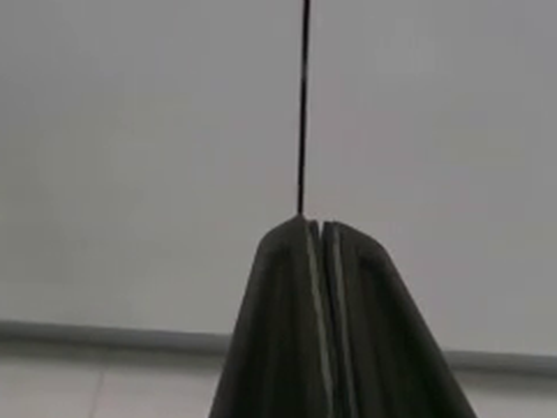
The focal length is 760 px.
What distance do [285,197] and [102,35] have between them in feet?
0.669

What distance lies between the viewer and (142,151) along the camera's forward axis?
611 mm

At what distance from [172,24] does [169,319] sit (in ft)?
1.174

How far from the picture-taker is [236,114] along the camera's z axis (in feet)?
1.905

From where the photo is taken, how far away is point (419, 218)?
0.662m

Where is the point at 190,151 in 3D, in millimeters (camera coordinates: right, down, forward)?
(-72, -45, 610)

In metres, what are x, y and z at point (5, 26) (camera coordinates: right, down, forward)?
(-0.189, -0.125, 0.526)

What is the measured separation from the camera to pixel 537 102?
56.3cm

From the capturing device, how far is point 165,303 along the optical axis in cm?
76.4

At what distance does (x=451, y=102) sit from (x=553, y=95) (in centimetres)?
7.2

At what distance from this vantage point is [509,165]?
24.07 inches

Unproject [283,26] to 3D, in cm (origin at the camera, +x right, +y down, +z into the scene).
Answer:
(0.2, -12.2, 52.3)

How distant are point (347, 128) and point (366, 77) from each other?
0.049 metres

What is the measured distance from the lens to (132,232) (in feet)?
2.245

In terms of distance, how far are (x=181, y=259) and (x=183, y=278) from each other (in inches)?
1.15

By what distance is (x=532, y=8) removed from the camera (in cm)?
50.6

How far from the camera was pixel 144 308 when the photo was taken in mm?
772
